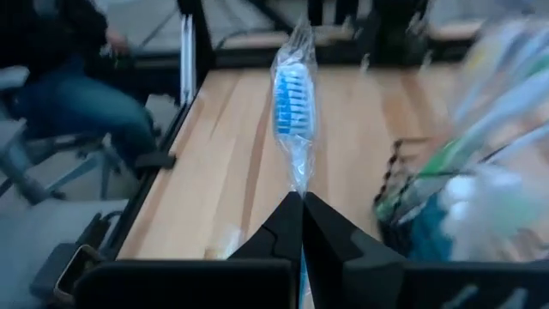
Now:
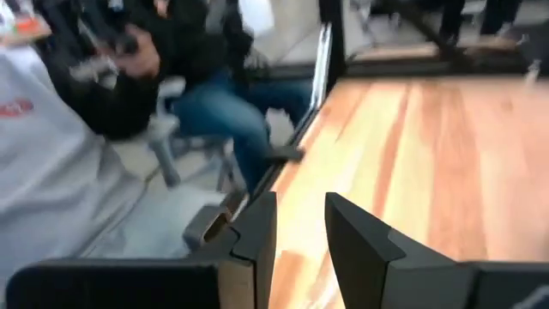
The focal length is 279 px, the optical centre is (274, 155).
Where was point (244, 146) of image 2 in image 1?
[124, 139]
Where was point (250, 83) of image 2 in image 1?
[116, 73]
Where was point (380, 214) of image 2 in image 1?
[250, 210]
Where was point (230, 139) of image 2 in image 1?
[106, 132]
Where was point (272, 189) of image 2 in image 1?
[145, 201]
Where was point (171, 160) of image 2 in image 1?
[27, 169]
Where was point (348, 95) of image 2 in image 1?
[219, 87]
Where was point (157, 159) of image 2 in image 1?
[3, 173]
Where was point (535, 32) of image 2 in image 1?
[364, 27]
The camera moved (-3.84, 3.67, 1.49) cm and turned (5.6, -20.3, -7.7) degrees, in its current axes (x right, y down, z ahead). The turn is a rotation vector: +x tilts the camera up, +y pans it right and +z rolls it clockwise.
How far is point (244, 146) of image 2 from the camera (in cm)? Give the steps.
In image 1: (124, 139)
Lens distortion: small
With the camera's turn undone = (124, 139) rotated by (-5.6, 20.3, 7.7) degrees = (236, 155)
Parallax in y = 155 - 146 = 9 px, too small to triangulate
Estimated depth ≈ 102.4 cm
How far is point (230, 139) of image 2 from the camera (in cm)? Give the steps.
In image 1: (106, 132)
Lens distortion: small
With the camera's turn undone = (106, 132) rotated by (-5.6, 20.3, 7.7) degrees = (223, 147)
Parallax in y = 147 - 139 = 8 px, too small to triangulate
Estimated depth ≈ 104.9 cm
